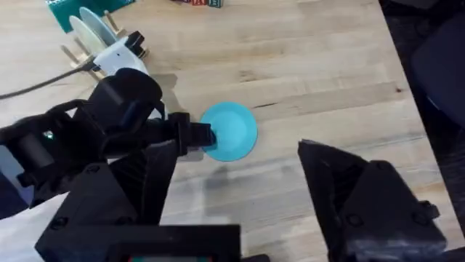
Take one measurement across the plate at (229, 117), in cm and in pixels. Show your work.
Real span ≈ 11.9 cm
Edges: (226, 101), (232, 160)
Span in pixels = √((232 - 226)² + (160 - 101)²) = 59 px
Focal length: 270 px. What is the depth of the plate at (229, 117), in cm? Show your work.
Depth = focal length · real span / span in pixels = 270 · 11.9 / 59 = 54.5 cm
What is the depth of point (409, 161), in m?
0.556
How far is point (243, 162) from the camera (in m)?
0.518
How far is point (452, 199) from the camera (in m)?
1.403
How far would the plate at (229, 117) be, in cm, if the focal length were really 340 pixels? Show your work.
Depth = focal length · real span / span in pixels = 340 · 11.9 / 59 = 68.6 cm
